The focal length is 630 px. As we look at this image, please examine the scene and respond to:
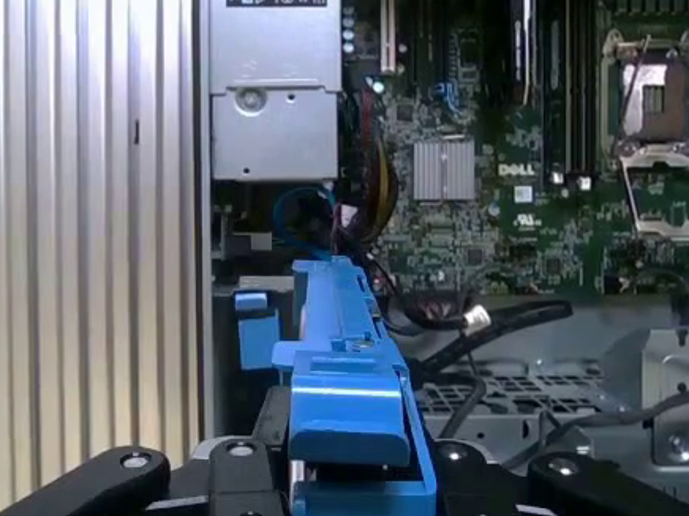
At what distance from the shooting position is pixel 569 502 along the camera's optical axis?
0.363ft

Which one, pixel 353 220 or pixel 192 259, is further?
pixel 192 259

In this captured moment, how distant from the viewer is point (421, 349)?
18.92 inches

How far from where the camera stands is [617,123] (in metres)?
0.465

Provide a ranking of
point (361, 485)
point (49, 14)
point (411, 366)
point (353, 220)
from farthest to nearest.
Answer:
point (49, 14) > point (353, 220) > point (411, 366) > point (361, 485)

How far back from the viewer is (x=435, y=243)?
0.465 m

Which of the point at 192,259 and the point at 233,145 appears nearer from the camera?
the point at 233,145

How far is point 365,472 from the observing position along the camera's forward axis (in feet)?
0.365

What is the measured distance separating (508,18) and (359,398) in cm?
33.9

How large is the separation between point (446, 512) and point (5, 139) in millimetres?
463

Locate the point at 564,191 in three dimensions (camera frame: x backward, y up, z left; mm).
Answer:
(-464, 48, -158)

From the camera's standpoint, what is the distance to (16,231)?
457 mm

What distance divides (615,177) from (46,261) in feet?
1.412

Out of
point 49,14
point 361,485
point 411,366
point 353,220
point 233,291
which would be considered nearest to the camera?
point 361,485

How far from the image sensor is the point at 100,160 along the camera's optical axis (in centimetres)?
46.0

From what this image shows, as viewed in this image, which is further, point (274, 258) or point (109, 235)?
point (109, 235)

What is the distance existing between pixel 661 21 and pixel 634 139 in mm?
87

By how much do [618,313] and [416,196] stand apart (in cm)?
18.1

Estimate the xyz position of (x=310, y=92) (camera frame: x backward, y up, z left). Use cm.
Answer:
(-30.6, 8.2, 1.7)

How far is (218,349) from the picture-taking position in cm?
34.3

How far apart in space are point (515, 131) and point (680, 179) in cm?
12.6

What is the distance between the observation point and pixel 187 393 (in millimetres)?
483

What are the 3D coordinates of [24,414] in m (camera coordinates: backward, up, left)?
(-0.471, -0.122, 0.249)
